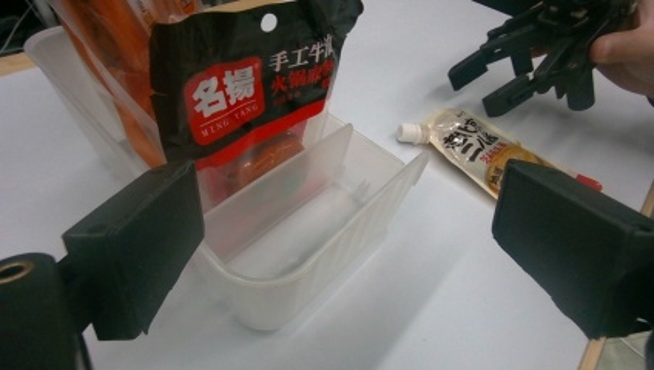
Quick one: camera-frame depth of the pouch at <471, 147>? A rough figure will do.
30cm.
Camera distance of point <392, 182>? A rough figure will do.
16cm.
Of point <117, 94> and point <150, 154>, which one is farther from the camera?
Point <150, 154>.
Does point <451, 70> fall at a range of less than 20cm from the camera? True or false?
False.
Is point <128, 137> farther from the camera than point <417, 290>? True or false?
False.
